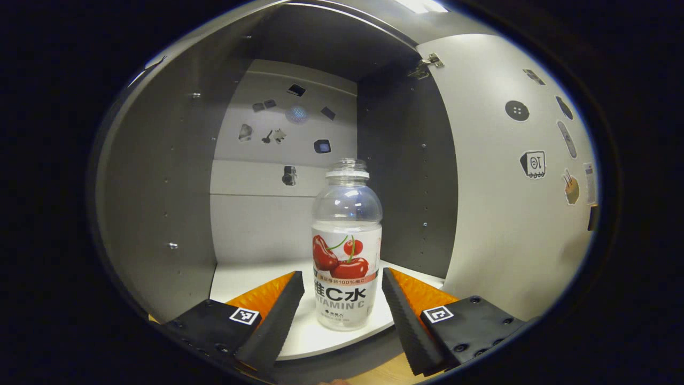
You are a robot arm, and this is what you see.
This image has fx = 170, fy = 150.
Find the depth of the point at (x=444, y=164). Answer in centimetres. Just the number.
25.3
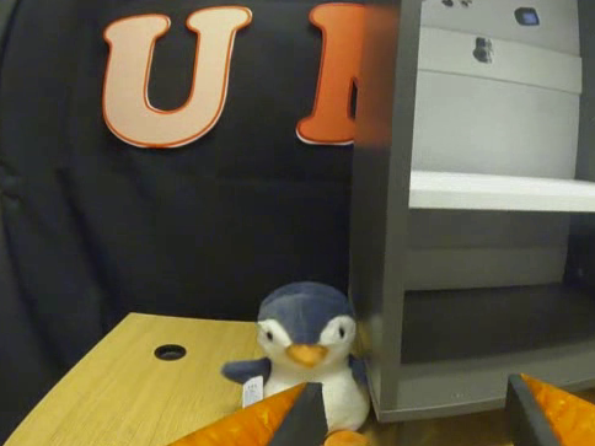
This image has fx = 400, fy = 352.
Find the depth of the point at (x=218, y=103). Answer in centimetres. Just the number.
69.2
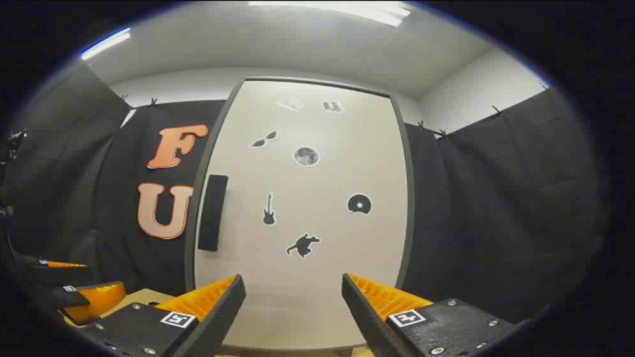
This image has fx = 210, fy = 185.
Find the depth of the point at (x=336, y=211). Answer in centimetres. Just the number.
33.0
